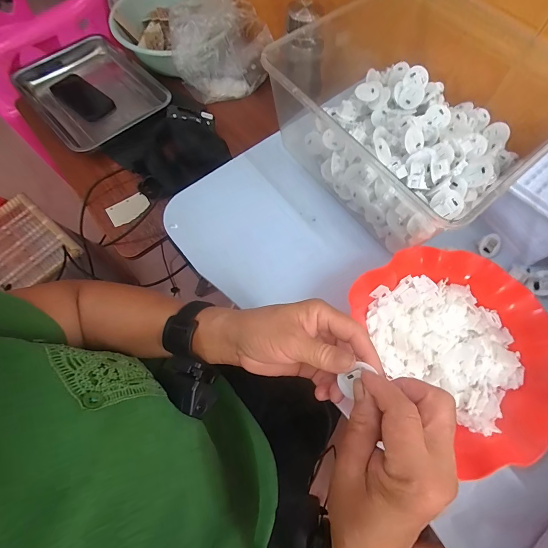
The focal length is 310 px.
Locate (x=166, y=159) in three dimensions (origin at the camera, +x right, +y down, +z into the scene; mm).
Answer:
(-219, -237, 642)

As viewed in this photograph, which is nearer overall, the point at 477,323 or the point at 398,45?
the point at 477,323

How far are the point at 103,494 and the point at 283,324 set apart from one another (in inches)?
6.33

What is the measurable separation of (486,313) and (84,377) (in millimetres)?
410

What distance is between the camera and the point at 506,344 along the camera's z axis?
0.337 meters

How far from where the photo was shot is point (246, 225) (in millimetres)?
458

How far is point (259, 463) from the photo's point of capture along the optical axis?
39.3 cm

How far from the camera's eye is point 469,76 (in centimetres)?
47.0

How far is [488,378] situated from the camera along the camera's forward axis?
32.8 centimetres

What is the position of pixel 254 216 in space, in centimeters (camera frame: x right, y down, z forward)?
(-2.8, -8.6, 45.8)

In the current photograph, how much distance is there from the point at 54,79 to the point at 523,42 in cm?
96.7

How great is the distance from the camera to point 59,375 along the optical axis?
0.221 meters

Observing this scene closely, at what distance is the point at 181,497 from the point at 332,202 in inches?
14.98

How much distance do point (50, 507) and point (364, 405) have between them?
0.639 feet

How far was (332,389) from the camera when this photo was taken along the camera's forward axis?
0.794ft

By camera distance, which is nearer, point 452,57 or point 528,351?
point 528,351

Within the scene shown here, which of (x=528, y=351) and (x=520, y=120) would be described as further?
(x=520, y=120)

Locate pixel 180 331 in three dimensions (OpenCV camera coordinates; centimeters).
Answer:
(-8.4, 5.2, 28.4)

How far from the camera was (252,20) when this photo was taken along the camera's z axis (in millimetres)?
709

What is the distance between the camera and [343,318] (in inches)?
9.91

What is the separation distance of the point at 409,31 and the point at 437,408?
594 mm

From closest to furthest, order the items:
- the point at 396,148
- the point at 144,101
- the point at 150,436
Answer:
the point at 150,436 → the point at 396,148 → the point at 144,101

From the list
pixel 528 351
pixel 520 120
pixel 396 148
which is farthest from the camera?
pixel 520 120
